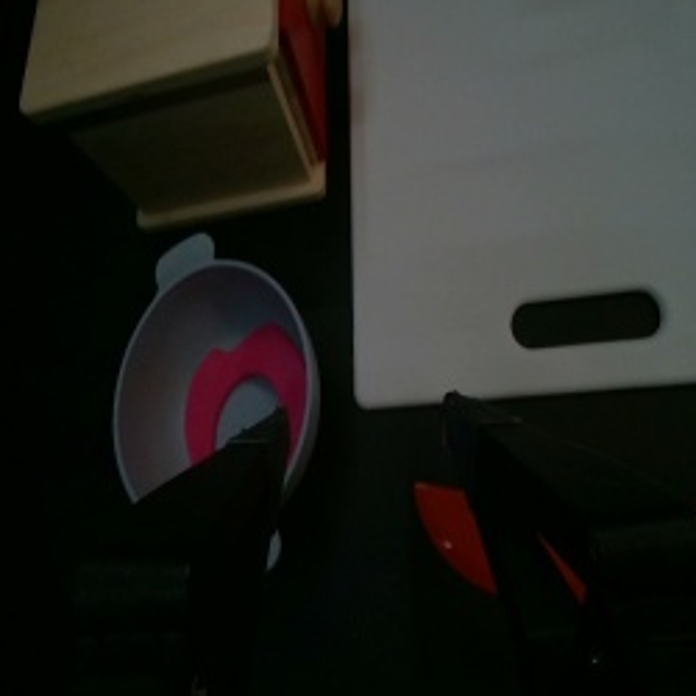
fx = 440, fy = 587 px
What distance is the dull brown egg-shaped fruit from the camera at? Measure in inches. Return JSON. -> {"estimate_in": null}
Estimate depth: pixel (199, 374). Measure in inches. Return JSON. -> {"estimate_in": 11.7}
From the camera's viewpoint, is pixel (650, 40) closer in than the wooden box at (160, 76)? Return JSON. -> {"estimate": false}
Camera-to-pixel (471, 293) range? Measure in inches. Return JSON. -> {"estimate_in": 11.0}
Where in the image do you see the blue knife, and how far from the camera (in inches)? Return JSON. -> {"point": null, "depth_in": null}
